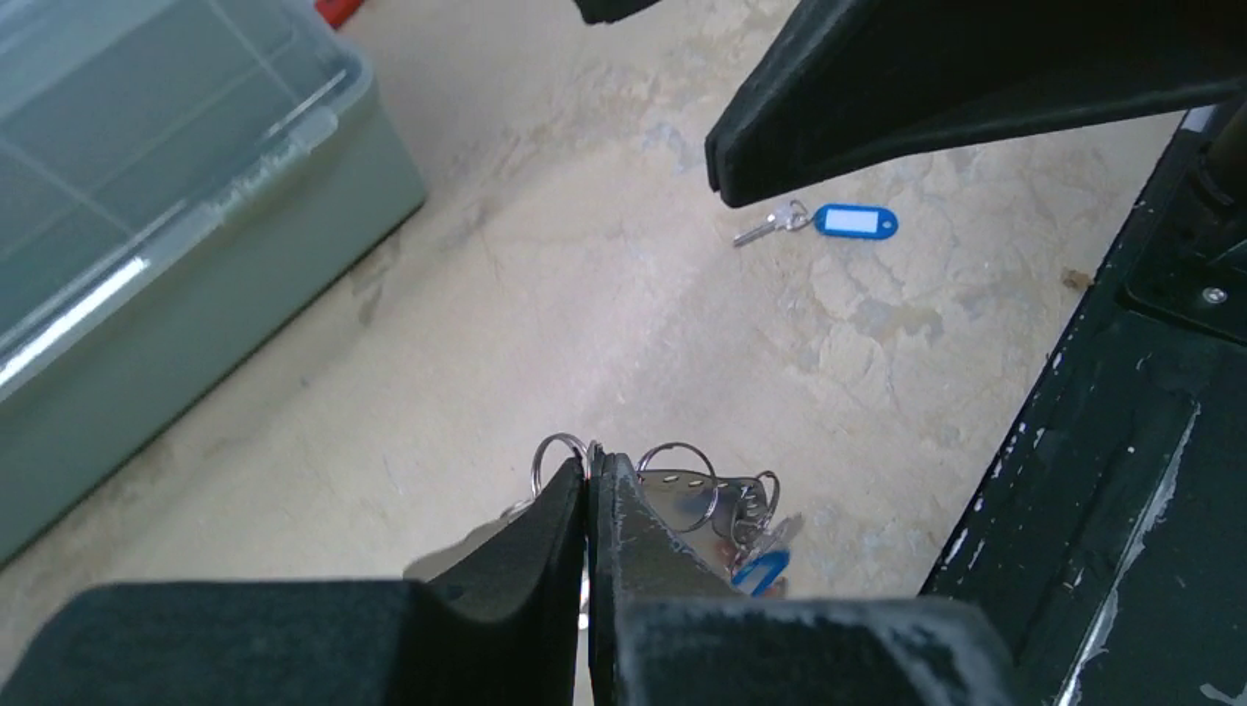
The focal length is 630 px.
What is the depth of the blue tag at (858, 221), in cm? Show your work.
Real span ≈ 4.9 cm
Endpoints: (813, 219), (897, 224)
Span in pixels = √((897 − 813)² + (224 − 219)²) = 84 px
Distance = focal length × real span / span in pixels = 630 × 4.9 / 84 = 36.8 cm
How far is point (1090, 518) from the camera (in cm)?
28.8
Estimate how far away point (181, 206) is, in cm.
33.7
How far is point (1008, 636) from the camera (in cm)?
27.6
